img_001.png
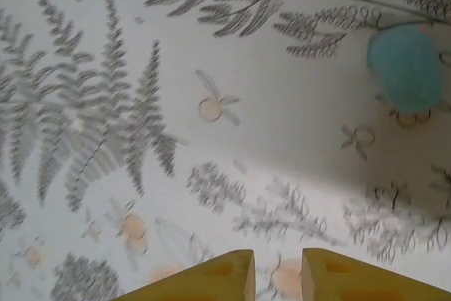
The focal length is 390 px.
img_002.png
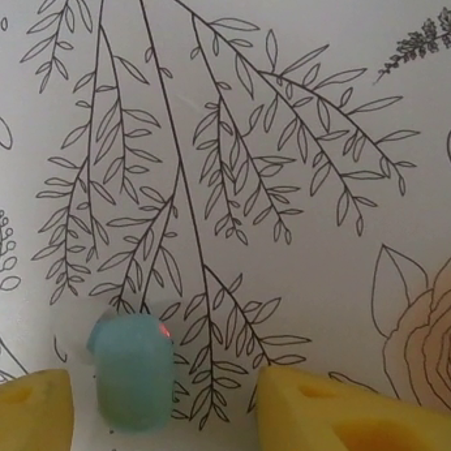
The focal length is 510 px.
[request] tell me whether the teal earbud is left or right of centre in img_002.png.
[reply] left
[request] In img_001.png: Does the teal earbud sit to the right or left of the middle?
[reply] right
